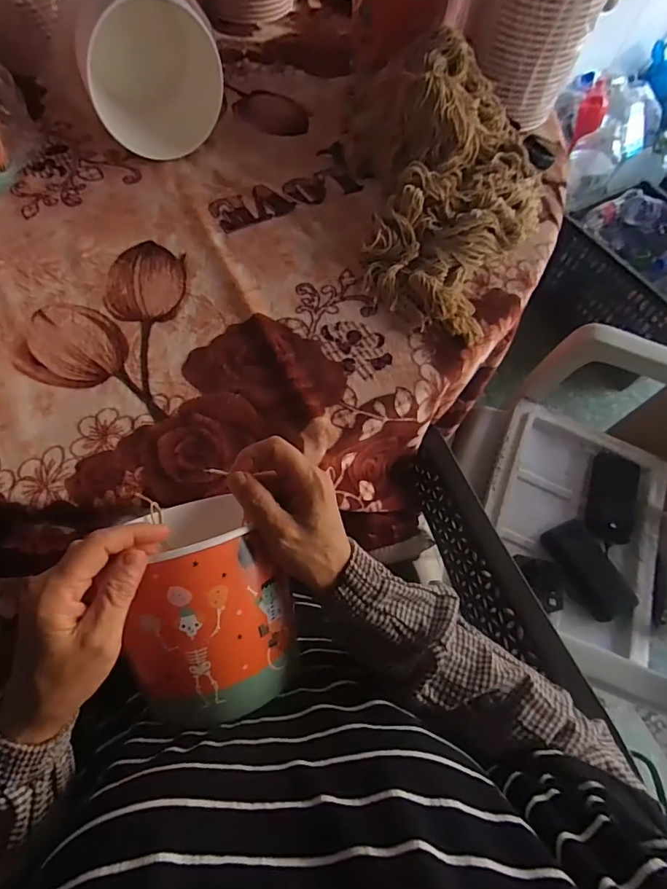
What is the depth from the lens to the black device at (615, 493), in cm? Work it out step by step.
Edge pixels: (616, 454), (606, 548)
Physical span parallel to the image plane ≈ 16.6 cm
Apparent span = √((616 - 606)² + (548 - 454)²) = 95 px
Focal length ≈ 460 px
Depth = focal length · physical span / apparent span = 460 · 16.6 / 95 = 80.4 cm
